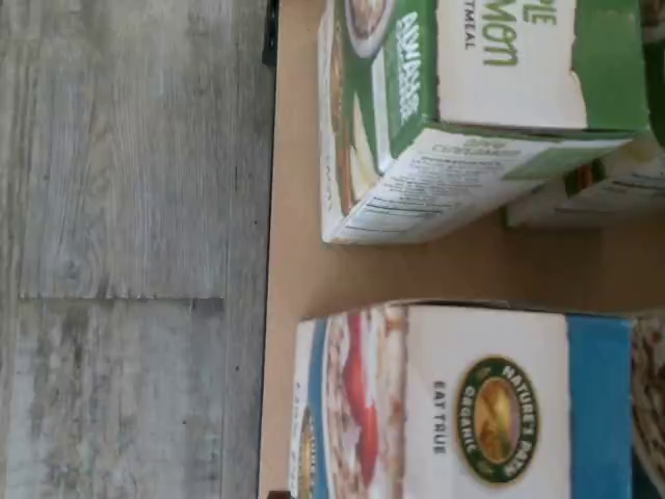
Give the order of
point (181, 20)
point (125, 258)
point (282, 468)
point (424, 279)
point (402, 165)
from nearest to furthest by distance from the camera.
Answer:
point (402, 165) → point (282, 468) → point (424, 279) → point (125, 258) → point (181, 20)

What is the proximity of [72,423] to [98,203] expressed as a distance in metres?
0.14

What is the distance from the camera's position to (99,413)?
1.331 ft

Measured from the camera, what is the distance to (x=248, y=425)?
41.7 cm

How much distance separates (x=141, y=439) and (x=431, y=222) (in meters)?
0.25

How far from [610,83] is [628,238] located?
0.24m

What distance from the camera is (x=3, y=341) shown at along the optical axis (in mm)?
405

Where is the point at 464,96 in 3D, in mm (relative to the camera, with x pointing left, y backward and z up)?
(-32, -164, 43)

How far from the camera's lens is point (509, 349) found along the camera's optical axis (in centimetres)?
15.6

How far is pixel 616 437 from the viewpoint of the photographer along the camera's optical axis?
0.16 metres

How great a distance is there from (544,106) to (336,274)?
0.670 ft

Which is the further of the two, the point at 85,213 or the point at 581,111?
the point at 85,213

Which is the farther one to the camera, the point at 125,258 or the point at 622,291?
the point at 125,258

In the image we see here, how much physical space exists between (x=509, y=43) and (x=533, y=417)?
0.10m

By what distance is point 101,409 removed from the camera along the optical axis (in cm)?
40.6

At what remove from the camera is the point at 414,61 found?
0.17 metres

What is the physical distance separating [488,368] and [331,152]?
16.9 cm

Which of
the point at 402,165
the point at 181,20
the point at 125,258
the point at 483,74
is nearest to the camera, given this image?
the point at 483,74

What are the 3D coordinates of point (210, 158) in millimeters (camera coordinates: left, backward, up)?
(92, -440, 72)

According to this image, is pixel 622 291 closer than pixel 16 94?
Yes

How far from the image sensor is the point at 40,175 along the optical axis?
1.388ft

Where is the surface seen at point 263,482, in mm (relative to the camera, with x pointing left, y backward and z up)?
(42, -342, -120)

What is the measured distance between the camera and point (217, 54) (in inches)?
17.78
